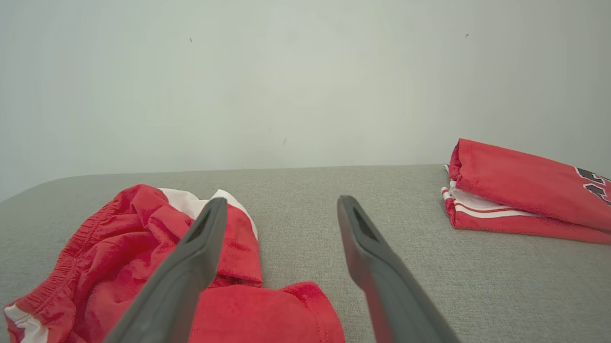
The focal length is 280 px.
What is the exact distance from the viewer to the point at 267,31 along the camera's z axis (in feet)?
1.900

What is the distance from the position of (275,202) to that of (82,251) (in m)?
0.218

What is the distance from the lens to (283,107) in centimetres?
64.1

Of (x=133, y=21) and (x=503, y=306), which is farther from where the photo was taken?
(x=133, y=21)

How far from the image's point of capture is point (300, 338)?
0.185 m

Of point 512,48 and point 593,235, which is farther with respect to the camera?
point 512,48

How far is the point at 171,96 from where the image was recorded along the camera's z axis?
0.656 meters

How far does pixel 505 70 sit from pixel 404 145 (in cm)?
24.0

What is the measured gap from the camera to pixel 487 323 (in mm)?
210

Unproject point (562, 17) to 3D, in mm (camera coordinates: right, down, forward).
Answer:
(479, -289, 523)

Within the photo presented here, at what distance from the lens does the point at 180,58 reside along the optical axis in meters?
0.617

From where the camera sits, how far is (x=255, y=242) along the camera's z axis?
10.25 inches

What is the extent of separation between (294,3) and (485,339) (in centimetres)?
59.8

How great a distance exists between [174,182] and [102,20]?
0.454 metres

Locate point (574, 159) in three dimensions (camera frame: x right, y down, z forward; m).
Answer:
(0.591, -0.026, 0.623)

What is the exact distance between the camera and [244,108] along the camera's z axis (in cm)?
65.0

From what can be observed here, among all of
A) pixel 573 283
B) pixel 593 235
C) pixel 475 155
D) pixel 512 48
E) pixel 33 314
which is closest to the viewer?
pixel 33 314

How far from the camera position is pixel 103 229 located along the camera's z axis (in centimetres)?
28.4

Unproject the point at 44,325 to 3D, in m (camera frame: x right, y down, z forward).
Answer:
(-0.193, 0.115, 0.187)

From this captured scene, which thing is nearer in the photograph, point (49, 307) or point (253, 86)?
point (49, 307)

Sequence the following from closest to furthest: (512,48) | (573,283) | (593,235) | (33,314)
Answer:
(33,314) → (573,283) → (593,235) → (512,48)

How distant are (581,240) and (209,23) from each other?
68.7cm

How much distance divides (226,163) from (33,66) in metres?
0.560
